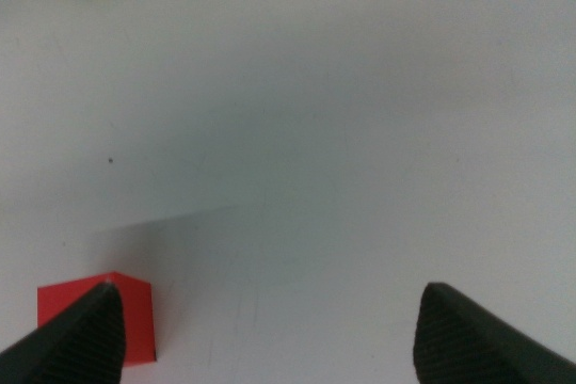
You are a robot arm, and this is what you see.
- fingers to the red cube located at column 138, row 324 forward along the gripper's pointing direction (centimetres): 14.2
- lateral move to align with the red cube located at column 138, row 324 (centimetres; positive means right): -6.8
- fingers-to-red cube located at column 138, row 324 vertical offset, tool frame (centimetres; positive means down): 10.1
